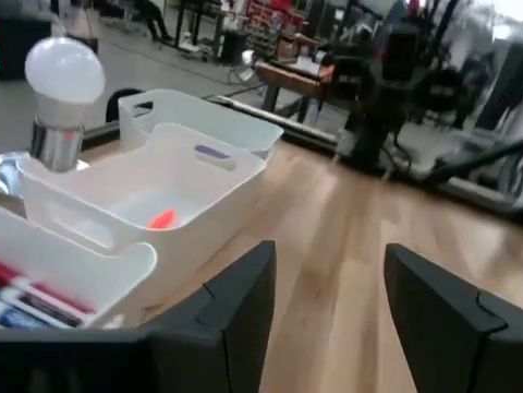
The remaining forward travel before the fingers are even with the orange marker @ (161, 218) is 24 cm.
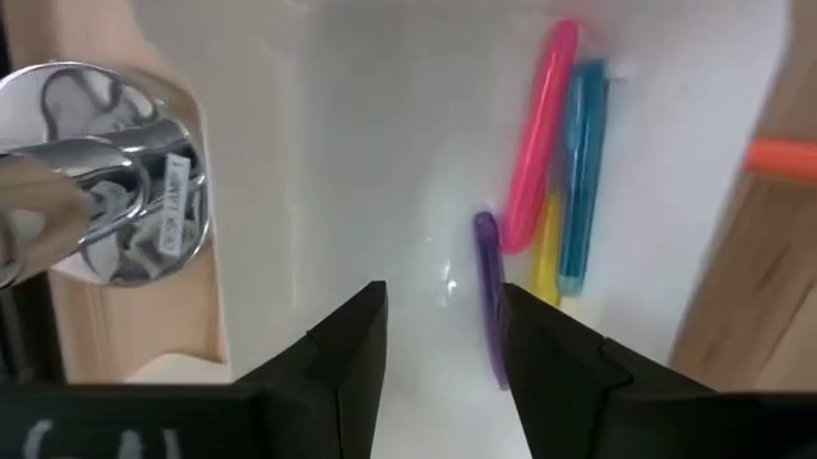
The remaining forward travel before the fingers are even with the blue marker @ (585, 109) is 6 cm.
